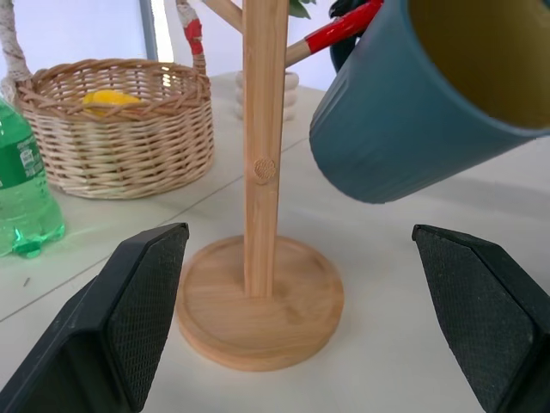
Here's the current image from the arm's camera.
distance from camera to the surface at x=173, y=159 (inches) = 14.3
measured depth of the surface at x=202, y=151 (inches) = 16.1
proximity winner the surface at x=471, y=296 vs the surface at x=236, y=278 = surface at x=471, y=296
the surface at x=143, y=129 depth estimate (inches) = 12.8
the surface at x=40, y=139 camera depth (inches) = 12.9
